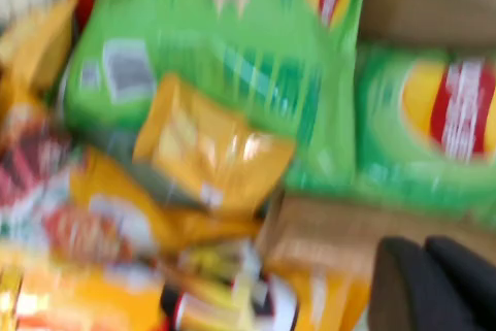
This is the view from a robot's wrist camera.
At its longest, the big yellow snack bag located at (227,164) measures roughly 86 millimeters.
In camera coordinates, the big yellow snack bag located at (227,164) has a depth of 352 millimeters.
